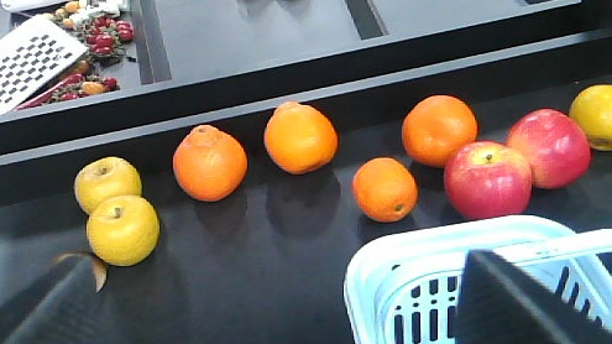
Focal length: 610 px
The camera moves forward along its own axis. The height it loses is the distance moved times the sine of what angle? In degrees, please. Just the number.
42
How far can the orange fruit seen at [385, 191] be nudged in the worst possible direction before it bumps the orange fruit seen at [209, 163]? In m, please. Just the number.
0.142
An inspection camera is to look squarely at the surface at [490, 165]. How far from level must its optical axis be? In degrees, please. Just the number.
78
